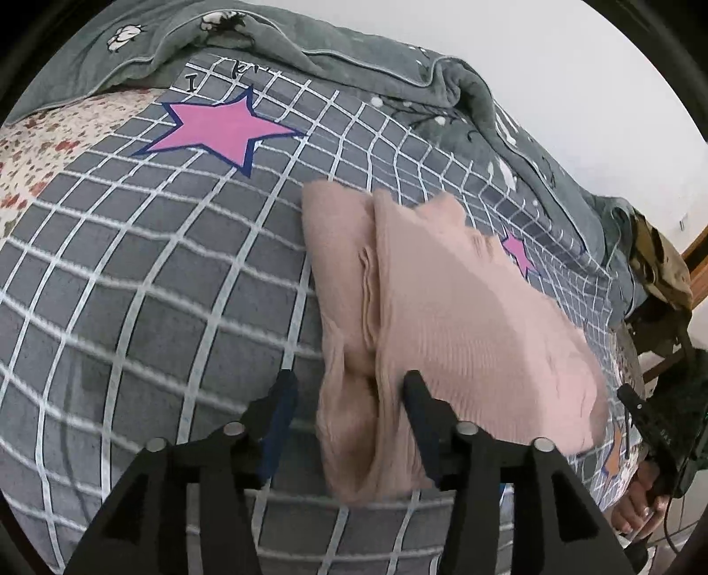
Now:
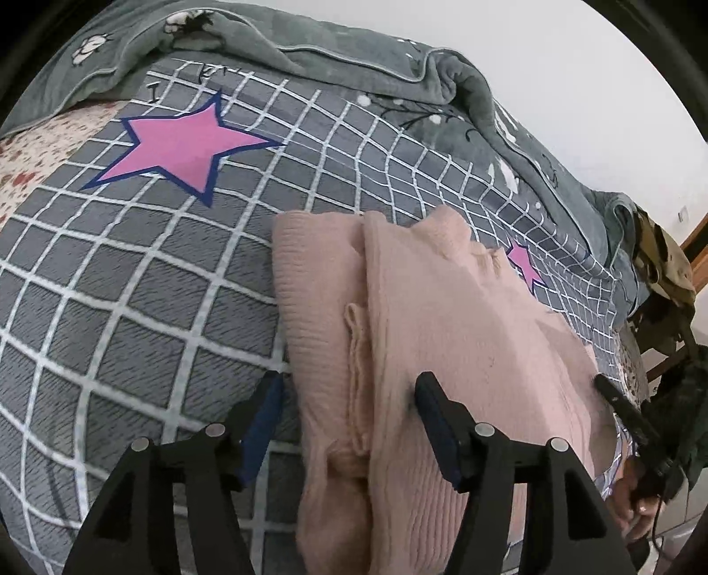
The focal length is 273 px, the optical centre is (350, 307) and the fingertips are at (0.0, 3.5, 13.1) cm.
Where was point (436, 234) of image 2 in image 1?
[435, 215]
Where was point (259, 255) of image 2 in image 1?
[291, 215]
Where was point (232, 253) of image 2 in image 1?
[268, 211]
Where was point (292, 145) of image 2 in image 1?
[314, 136]
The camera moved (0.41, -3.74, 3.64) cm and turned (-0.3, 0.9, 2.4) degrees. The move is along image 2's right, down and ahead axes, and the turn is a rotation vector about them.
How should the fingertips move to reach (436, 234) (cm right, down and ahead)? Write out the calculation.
Match in image 1: (435, 215)
Lens distortion: too large to triangulate
Depth: about 22.7 cm
Right of the camera: about 7.7 cm
Down from the camera: about -6.5 cm
Offset = (right, down, depth) - fingertips = (7.7, -6.5, 22.7) - (0.0, 3.5, 13.1) = (7.7, -10.0, 9.6) cm
Would closing now pinch that exact spot? no
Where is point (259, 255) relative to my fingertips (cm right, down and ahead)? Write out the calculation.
Match in image 1: (291, 215)
Lens distortion: too large to triangulate
Depth: about 15.7 cm
Right of the camera: about -5.5 cm
Down from the camera: about -3.1 cm
Offset = (right, down, depth) - fingertips = (-5.5, -3.1, 15.7) - (0.0, 3.5, 13.1) = (-5.5, -6.6, 2.6) cm
Would closing now pinch that exact spot? no
